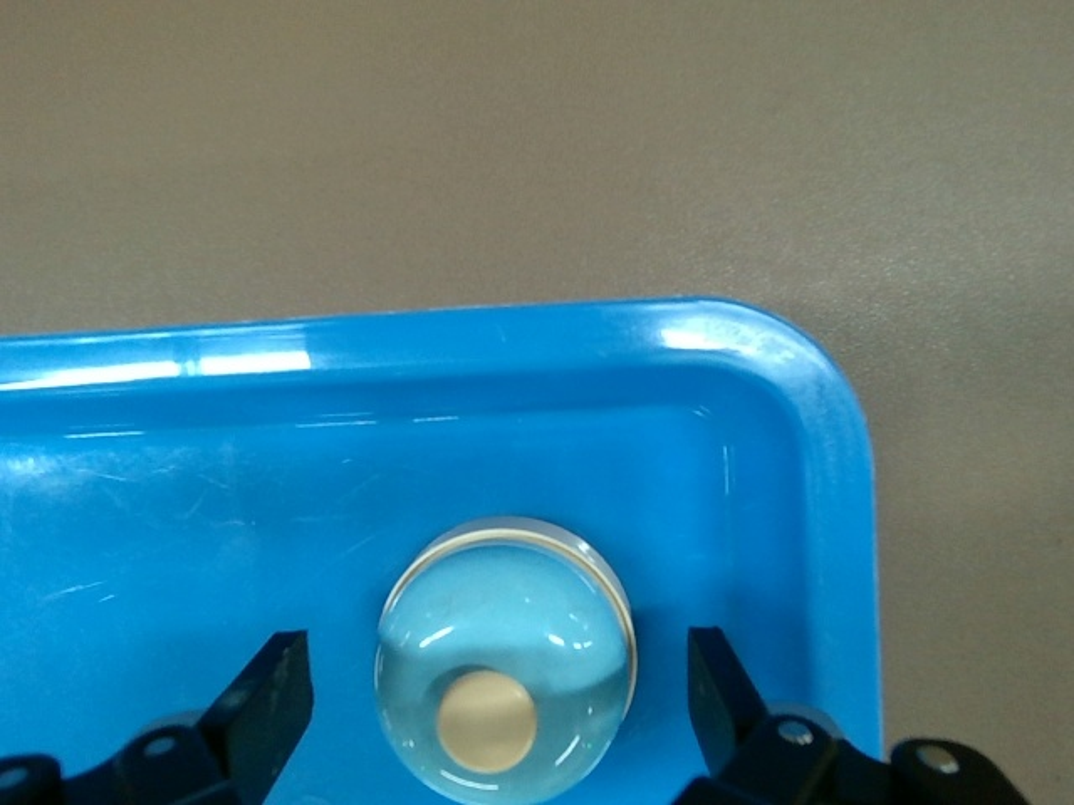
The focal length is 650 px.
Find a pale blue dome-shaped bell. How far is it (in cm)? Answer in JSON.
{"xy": [505, 659], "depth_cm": 13.1}
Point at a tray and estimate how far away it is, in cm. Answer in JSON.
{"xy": [504, 420], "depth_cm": 16.6}
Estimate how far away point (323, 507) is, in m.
0.170
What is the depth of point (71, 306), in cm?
17.5
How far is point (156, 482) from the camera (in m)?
0.173
